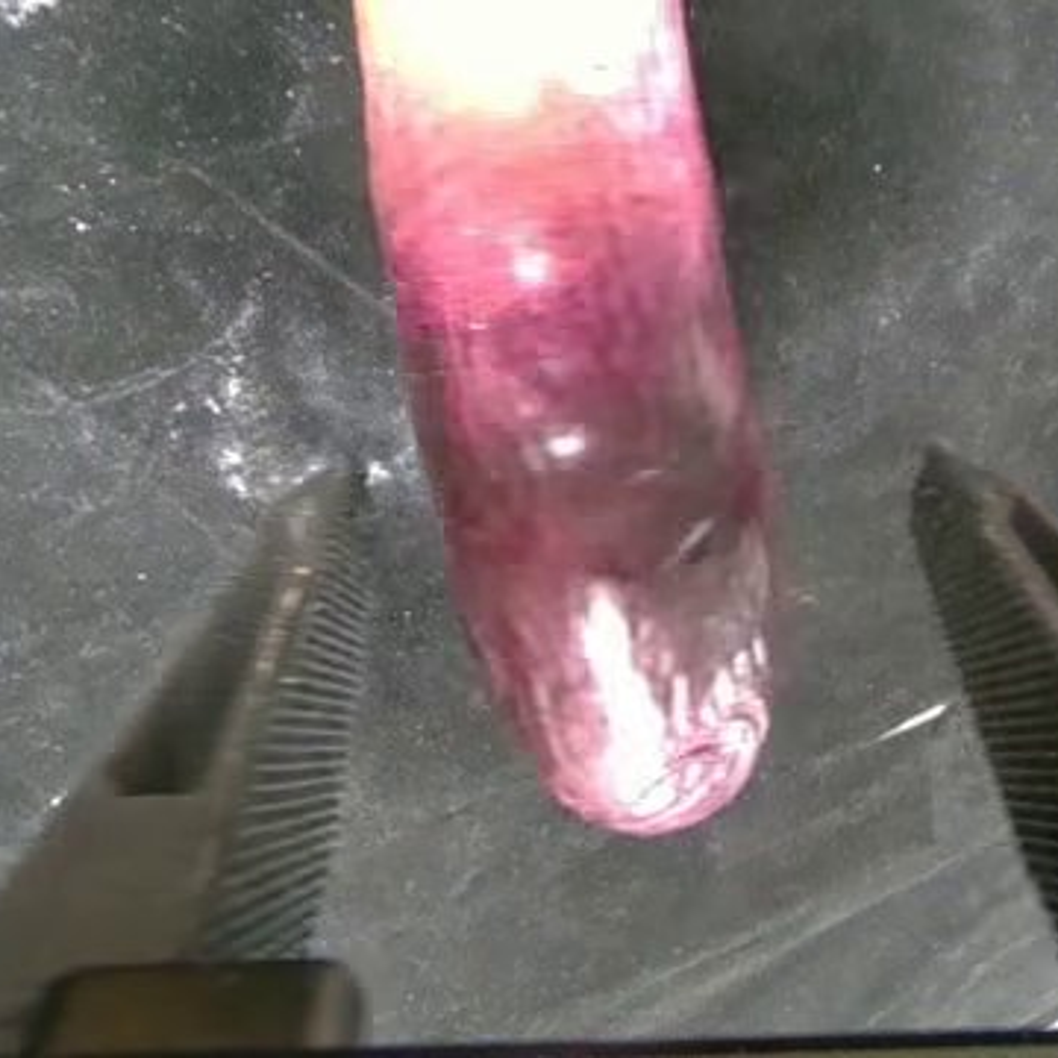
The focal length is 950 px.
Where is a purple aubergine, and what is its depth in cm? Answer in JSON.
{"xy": [542, 186], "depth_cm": 8.7}
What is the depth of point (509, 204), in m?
0.088
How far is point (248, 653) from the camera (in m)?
0.092
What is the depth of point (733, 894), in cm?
22.4
